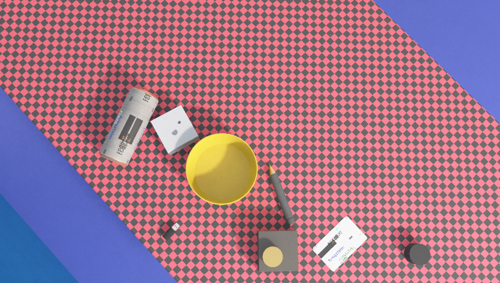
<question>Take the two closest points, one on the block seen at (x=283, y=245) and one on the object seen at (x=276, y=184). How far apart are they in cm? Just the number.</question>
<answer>0.8</answer>
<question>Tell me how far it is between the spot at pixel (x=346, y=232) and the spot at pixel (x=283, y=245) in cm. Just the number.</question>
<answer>12.4</answer>
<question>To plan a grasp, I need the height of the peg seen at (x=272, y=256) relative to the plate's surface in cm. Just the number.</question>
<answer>1.4</answer>
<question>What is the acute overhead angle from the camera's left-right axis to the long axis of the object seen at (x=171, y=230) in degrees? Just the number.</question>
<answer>47</answer>
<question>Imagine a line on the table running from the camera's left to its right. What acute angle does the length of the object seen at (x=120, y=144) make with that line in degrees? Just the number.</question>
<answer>66</answer>
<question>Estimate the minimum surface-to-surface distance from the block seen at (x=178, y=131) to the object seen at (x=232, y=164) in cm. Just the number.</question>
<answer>1.3</answer>
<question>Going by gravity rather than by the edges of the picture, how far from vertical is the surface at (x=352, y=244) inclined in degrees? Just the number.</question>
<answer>90</answer>
